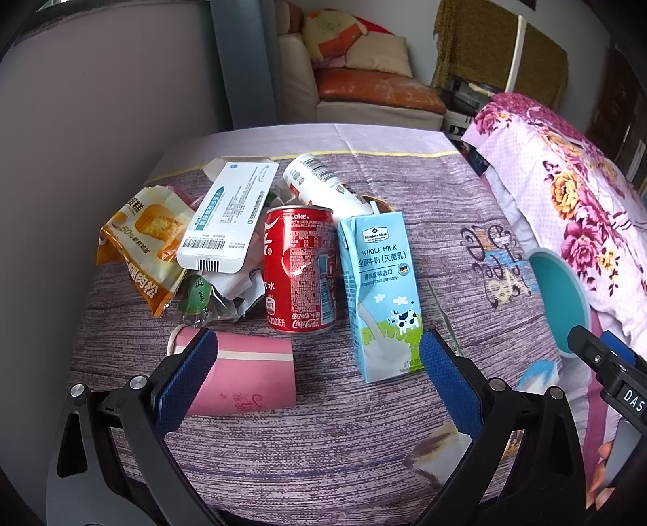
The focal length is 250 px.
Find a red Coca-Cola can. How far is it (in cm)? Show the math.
Position in the image: (299, 269)
Endpoints: (299, 333), (300, 205)
Size in pixels = √((300 − 299)² + (333 − 205)²) = 128 px
Actual size ≈ 9.1 cm
Distance from the camera = focal length × actual size / size in pixels = 250 × 9.1 / 128 = 17.8 cm
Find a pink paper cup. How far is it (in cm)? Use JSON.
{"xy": [243, 372], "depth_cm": 14.6}
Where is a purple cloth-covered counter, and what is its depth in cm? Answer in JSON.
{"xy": [404, 194], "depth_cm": 32.2}
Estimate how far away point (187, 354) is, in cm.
8.2
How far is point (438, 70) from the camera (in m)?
1.112
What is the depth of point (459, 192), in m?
0.337
